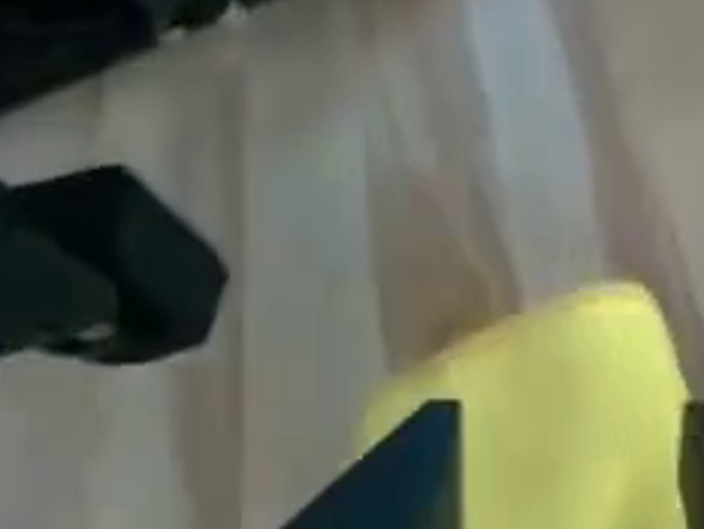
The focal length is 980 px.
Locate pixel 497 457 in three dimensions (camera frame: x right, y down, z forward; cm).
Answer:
(3.5, 4.6, 23.0)

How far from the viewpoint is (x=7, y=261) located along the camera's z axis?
7.59 inches

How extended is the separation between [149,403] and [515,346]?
12.4cm

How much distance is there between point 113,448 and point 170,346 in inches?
4.24

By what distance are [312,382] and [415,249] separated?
0.163 feet

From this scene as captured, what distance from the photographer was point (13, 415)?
337mm

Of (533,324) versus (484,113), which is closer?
(533,324)

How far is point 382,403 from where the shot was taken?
26.3 cm

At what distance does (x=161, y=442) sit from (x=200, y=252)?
99 mm

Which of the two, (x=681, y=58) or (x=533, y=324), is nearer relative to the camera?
(x=533, y=324)

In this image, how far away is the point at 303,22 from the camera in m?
0.387

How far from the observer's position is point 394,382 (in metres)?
0.269

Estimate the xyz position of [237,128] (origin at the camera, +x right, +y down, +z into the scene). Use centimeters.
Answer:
(-4.0, -5.0, 36.9)

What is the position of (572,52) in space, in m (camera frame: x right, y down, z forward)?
(0.071, -0.068, 0.309)

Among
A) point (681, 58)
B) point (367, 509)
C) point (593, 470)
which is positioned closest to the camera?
point (367, 509)

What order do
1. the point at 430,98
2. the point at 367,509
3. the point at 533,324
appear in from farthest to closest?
the point at 430,98 > the point at 533,324 > the point at 367,509

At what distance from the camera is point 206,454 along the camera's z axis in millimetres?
289

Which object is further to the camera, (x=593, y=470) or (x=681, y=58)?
(x=681, y=58)

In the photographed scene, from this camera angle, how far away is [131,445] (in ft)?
1.003

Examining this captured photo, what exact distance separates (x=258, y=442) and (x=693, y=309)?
12.6cm

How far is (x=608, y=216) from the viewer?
0.879 feet

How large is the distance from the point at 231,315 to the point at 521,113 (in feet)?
0.364

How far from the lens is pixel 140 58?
426 mm
